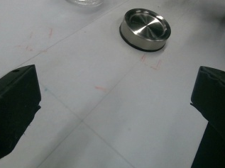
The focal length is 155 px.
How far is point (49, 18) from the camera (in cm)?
21.5
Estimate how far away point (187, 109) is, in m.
0.183
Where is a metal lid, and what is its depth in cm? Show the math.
Location: (145, 29)
Endpoints: (123, 19), (166, 40)
Span in pixels = √((166 - 123)² + (40 - 19)²) = 48 px
Actual span ≈ 6.6 cm
Depth = focal length · actual span / span in pixels = 155 · 6.6 / 48 = 21.3 cm
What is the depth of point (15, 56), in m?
0.172
